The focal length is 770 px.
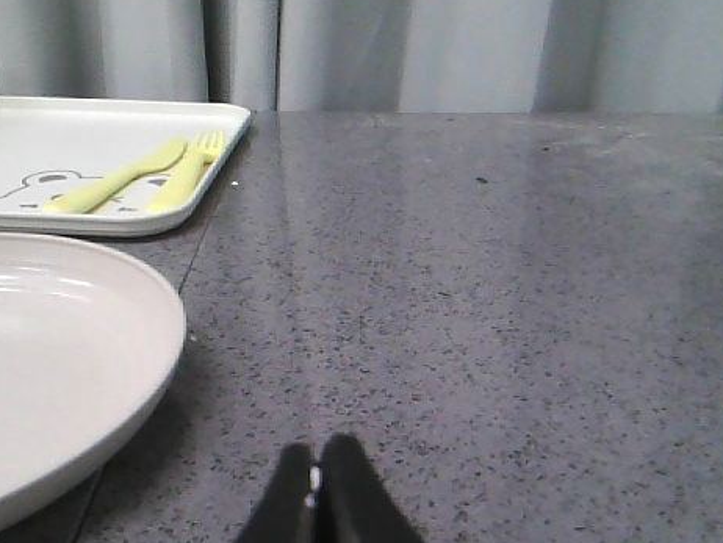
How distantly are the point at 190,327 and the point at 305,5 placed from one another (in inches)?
16.13

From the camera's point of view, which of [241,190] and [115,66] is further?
[115,66]

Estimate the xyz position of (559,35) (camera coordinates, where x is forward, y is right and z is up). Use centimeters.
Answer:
(68.6, 17.0, 20.4)

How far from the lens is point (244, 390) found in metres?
0.28

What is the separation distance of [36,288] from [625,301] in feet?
0.87

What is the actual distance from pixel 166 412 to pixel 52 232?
182mm

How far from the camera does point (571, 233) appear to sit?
1.428ft

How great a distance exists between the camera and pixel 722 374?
306 mm

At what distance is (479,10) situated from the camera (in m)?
0.68

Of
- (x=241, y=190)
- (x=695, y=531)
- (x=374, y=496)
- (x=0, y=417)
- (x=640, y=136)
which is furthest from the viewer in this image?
(x=640, y=136)

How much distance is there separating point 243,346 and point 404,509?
0.11 m

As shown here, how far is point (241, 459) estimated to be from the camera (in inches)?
9.73

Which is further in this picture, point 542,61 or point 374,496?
point 542,61

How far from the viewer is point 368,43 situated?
694 millimetres

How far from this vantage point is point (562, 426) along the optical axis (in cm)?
27.1

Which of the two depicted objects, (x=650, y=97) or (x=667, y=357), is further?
(x=650, y=97)

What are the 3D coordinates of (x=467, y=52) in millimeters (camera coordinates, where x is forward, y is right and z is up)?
(691, 92, 192)

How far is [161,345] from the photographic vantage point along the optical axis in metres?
0.28

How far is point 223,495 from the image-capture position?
232mm

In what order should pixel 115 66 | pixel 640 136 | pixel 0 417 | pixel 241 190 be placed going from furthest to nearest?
pixel 115 66 > pixel 640 136 > pixel 241 190 > pixel 0 417

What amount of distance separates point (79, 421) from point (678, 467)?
0.647 feet

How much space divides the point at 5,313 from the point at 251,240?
0.14m

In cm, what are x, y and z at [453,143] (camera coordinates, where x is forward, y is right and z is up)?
(60.2, 7.0, 9.9)
